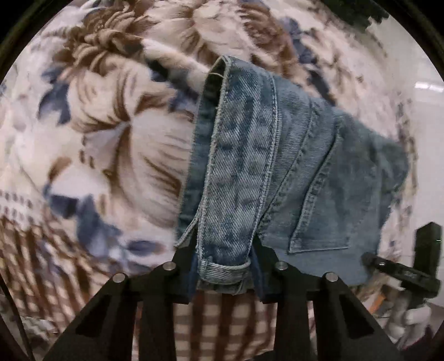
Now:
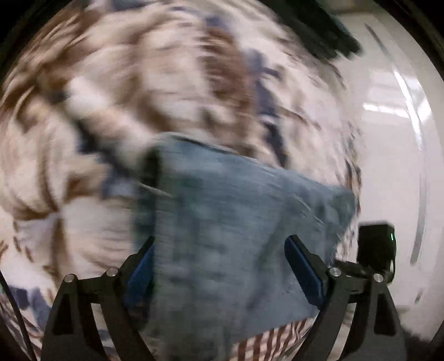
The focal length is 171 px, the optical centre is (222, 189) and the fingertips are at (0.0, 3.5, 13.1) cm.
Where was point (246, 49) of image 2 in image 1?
[280, 17]
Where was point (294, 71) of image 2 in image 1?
[328, 33]
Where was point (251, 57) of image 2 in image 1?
[285, 22]
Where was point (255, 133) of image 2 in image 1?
[299, 75]
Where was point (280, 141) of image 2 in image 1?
[325, 86]
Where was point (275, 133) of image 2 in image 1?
[318, 78]
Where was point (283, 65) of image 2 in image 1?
[317, 28]
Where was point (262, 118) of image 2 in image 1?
[303, 65]
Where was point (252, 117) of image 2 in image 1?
[294, 63]
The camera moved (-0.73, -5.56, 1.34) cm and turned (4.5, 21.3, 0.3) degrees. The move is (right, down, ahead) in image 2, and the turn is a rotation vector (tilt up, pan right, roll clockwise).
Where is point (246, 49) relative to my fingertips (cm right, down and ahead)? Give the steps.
Same point in image 1: (280, 17)
Lens distortion: too large to triangulate
Depth by eye: about 14.9 cm
Right of the camera: about 2.7 cm
Down from the camera: about -16.3 cm
Offset = (right, down, depth) - fingertips = (2.7, -16.3, 14.9) - (0.0, 3.5, 13.1) = (2.7, -19.8, 1.8) cm
Between the fingers? no
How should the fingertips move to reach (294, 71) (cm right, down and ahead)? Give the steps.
Same point in image 1: (328, 33)
Lens distortion: too large to triangulate
Depth by eye: about 19.8 cm
Right of the camera: about 10.9 cm
Down from the camera: about -17.9 cm
Offset = (right, down, depth) - fingertips = (10.9, -17.9, 19.8) - (0.0, 3.5, 13.1) = (10.9, -21.4, 6.7) cm
Between the fingers? no
